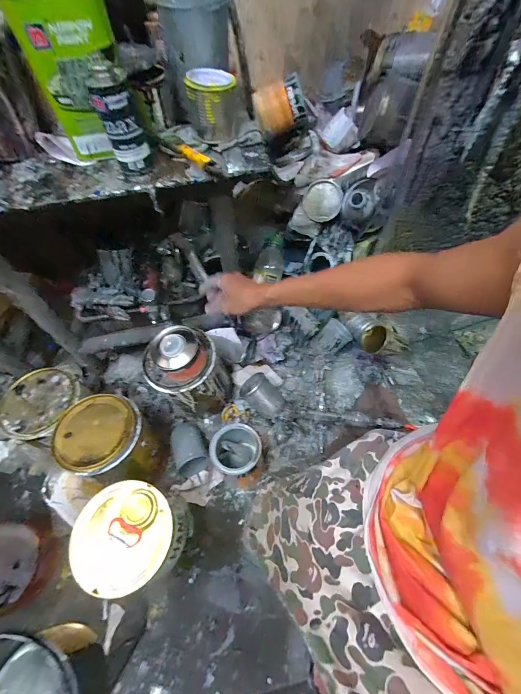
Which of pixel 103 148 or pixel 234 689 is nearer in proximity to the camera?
pixel 103 148

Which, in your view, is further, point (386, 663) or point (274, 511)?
point (274, 511)

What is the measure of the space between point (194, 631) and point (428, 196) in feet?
3.267

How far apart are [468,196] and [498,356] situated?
1.922 ft

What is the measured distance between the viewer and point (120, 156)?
45.1 cm

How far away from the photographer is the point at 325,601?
1.372ft

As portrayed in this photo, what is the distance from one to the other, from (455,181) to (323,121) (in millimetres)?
413

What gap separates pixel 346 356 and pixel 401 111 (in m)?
0.587

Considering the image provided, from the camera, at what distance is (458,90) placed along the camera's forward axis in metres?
0.473

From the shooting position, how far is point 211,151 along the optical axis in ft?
1.604

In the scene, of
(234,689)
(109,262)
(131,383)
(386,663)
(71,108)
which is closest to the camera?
(386,663)

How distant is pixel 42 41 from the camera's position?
1.225 ft

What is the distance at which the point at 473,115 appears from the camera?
19.60 inches

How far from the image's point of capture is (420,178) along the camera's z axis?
0.616 metres

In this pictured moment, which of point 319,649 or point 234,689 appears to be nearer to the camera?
point 319,649

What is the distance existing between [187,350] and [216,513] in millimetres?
379

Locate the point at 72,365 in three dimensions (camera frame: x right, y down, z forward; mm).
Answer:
(-552, 54, 911)

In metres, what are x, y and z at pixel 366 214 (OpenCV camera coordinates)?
(0.228, -0.285, 0.666)

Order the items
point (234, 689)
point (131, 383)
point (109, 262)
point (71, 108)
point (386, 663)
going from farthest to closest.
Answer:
point (131, 383)
point (109, 262)
point (234, 689)
point (71, 108)
point (386, 663)

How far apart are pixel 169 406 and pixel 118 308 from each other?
0.297 m

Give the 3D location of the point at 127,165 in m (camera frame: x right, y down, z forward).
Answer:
(-0.197, -0.270, 0.461)

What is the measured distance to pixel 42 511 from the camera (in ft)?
2.393

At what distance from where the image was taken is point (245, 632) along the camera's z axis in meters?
0.603
